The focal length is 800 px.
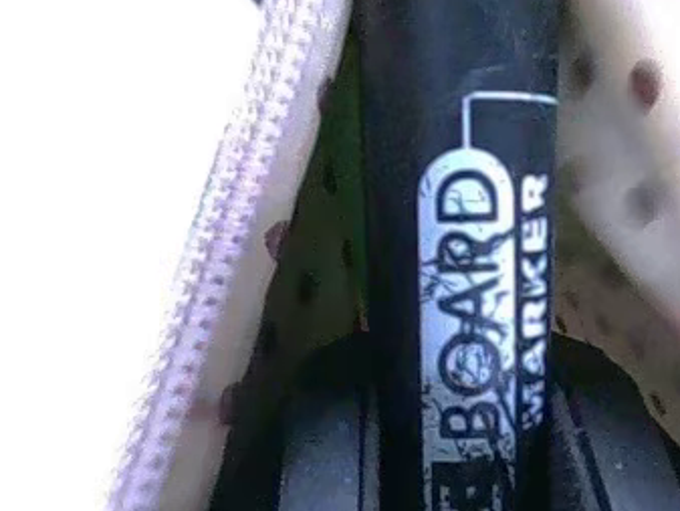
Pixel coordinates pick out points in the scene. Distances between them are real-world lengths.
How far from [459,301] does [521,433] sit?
0.013 meters

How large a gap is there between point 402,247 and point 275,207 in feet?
0.041

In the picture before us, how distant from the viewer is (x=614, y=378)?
0.075 meters

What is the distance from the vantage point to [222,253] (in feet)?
0.229

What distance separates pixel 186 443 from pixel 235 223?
19 mm

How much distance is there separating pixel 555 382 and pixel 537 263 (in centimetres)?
1.2

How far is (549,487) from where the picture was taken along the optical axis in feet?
0.235

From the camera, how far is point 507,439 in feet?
0.228

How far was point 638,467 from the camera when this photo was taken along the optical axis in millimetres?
63

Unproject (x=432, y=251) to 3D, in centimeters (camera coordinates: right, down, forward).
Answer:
(0.8, 0.0, 6.9)

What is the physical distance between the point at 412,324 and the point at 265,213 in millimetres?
17

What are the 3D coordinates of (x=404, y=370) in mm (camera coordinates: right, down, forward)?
(6, 10, 71)

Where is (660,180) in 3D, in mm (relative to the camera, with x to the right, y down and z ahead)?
(31, -7, 75)

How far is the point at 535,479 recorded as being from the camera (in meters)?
0.071

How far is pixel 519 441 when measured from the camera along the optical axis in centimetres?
7.0

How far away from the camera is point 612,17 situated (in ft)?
0.243

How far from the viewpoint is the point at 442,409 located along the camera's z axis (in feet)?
0.229
